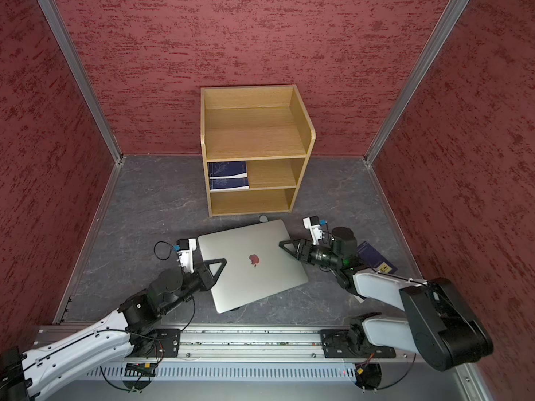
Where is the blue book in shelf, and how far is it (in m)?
(223, 176), 0.903 m
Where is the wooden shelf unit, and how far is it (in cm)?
(257, 141), 82.8 cm
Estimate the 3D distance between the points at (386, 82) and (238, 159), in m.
0.667
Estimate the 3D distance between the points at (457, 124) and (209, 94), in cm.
76.8
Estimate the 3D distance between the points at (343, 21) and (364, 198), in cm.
66.6
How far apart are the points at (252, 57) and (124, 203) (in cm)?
73.6
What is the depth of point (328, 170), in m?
1.187
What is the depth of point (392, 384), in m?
0.688
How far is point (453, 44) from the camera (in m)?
0.810
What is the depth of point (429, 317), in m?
0.439
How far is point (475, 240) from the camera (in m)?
0.734
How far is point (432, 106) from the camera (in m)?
0.893
